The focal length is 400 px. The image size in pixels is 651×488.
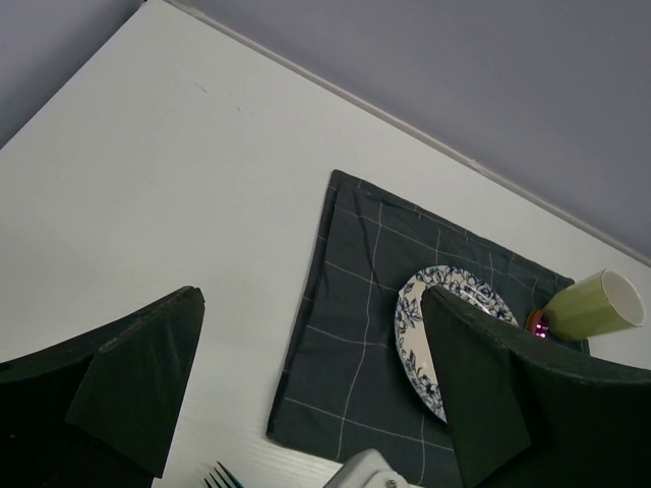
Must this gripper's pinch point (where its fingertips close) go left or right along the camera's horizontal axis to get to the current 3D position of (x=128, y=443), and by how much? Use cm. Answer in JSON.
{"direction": "left", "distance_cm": 4.3}

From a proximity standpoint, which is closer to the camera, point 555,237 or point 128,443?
point 128,443

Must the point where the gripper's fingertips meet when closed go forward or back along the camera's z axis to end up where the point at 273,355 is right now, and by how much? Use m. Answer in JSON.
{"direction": "forward", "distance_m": 0.261}

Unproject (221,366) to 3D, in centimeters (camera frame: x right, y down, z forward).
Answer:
(-10.4, 11.3, 38.4)

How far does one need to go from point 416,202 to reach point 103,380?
0.567 metres

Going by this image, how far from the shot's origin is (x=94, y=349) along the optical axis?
8.7 centimetres

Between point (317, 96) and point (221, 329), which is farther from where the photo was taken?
point (317, 96)

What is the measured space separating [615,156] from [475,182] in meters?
0.239

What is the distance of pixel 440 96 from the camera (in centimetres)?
65.7

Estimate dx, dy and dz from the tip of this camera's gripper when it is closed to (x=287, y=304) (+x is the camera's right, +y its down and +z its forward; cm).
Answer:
(-4.0, 4.5, 29.4)

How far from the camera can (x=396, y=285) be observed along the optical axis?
1.685 feet

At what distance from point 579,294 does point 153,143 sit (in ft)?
1.967

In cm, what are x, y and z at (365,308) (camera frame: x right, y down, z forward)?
(4.5, 7.0, 47.7)

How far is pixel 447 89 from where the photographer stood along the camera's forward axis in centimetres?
64.6

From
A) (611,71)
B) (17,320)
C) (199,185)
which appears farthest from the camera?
(611,71)

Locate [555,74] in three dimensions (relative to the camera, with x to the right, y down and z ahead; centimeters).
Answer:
(33.9, -26.1, 58.7)

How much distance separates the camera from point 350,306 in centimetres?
46.9

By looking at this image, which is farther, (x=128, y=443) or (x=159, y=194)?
(x=159, y=194)

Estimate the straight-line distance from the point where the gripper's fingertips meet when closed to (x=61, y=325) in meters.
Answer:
0.303

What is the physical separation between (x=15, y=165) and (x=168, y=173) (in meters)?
0.142

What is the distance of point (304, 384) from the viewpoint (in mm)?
402

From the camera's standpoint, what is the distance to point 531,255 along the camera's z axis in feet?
2.209

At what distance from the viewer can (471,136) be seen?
710mm

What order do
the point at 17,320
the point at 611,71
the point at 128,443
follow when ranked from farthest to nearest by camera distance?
the point at 611,71 > the point at 17,320 > the point at 128,443

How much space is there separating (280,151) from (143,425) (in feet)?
1.558

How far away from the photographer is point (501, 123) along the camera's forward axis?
674mm

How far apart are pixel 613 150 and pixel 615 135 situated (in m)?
0.034
